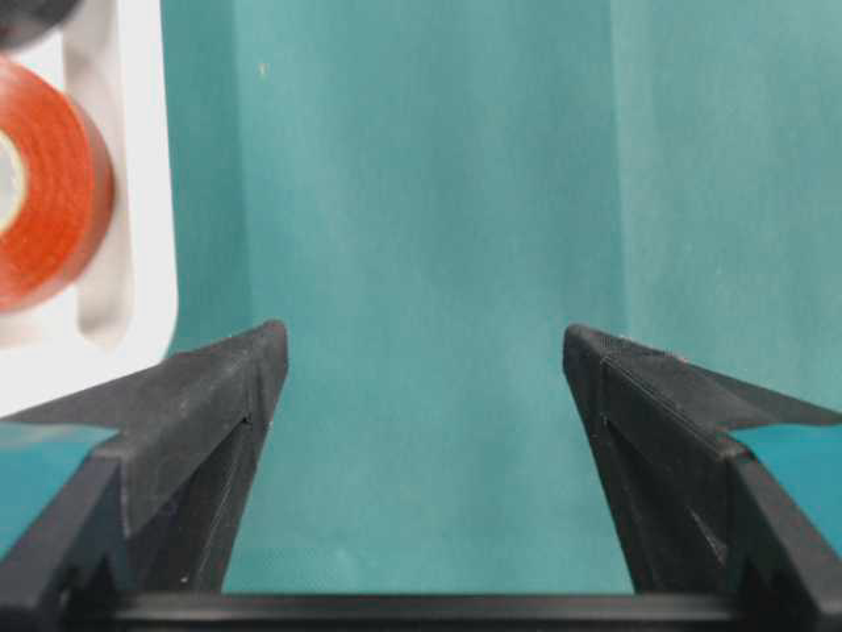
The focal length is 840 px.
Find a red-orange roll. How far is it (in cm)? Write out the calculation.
Pixel: (57, 181)
Opposite edges: (56, 91), (56, 291)
Span in pixels = 291 - 91 = 200 px
Real span ≈ 5.8 cm
Distance from the camera = focal length * real span / span in pixels = 840 * 5.8 / 200 = 24.4 cm
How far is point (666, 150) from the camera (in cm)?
26.0
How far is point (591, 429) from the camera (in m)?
0.15
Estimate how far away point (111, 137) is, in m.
0.26
